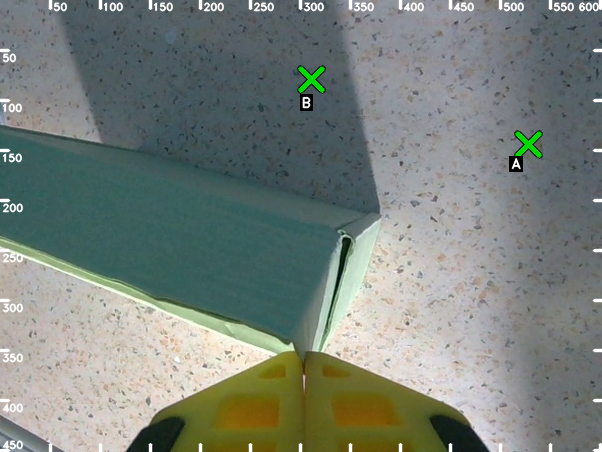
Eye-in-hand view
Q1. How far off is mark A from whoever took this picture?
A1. about 0.19 meters

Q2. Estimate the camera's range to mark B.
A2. about 0.21 meters

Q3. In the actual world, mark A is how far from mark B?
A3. about 0.11 meters

